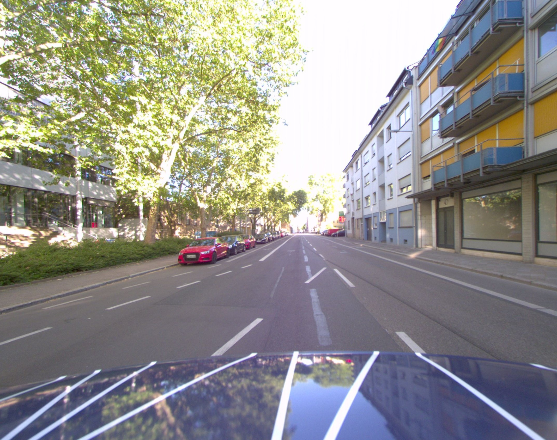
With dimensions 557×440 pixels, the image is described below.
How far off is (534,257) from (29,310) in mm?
15712

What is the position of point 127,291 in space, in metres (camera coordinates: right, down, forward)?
(-4.80, 2.32, 7.97)

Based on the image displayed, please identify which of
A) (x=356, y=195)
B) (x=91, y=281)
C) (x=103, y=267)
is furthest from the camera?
(x=356, y=195)

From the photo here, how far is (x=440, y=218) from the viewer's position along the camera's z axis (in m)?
14.0

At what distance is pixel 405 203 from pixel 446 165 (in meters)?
5.51

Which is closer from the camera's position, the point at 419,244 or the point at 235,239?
the point at 419,244

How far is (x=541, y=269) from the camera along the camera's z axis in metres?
7.60

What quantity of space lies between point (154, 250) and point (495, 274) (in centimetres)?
1661

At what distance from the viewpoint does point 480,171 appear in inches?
356

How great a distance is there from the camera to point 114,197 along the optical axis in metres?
29.4

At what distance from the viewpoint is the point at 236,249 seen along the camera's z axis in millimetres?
17452

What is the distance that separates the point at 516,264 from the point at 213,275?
1219 cm

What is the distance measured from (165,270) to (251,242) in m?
11.6

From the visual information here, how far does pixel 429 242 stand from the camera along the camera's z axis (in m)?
16.0

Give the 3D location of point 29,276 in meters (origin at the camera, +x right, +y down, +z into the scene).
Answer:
(-8.20, 1.91, 8.51)

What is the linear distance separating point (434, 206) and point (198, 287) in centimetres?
1465

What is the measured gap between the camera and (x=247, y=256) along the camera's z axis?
16719mm

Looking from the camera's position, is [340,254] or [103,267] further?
[340,254]

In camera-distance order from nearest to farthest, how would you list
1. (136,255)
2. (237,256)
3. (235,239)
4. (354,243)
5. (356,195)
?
(136,255)
(237,256)
(235,239)
(354,243)
(356,195)

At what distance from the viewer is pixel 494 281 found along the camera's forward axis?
7.06 m

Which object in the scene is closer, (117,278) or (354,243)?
(117,278)

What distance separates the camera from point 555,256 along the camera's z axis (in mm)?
7363

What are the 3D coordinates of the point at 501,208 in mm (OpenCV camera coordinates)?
(11995, -594, 11842)
